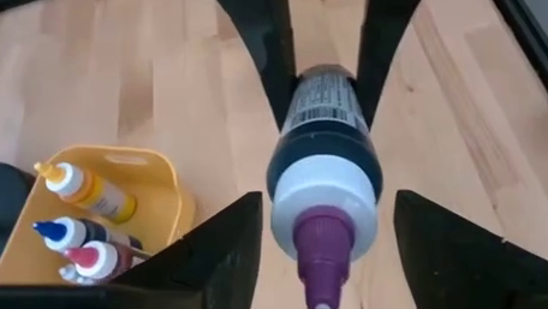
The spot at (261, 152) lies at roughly 42 centimeters from the camera.
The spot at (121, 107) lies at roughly 50 centimeters from the camera.
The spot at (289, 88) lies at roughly 15 centimeters from the camera.
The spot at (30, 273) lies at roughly 38 centimeters from the camera.
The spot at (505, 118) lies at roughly 37 centimeters from the camera.
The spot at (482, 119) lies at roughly 37 centimeters from the camera.
